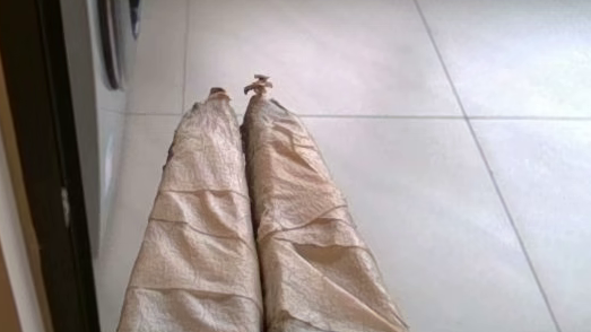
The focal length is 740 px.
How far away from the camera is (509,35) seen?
1887 mm

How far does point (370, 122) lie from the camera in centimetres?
160.6

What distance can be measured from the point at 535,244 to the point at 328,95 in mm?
537

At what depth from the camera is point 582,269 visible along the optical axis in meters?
1.347

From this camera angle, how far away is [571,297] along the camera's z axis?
129.8cm

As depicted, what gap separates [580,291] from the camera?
4.293 feet

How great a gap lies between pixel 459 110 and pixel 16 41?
122.9cm

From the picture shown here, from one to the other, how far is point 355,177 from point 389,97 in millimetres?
277

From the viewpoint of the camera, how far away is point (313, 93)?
5.477ft

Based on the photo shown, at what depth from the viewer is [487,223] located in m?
1.410

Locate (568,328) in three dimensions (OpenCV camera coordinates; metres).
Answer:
(0.423, 0.256, 1.251)

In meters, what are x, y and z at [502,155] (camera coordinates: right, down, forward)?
(0.401, -0.023, 1.554)

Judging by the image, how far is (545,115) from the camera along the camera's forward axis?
5.445 ft

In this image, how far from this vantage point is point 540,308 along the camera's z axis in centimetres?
127.5

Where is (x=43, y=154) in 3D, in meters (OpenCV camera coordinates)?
(-0.229, -0.011, 0.640)
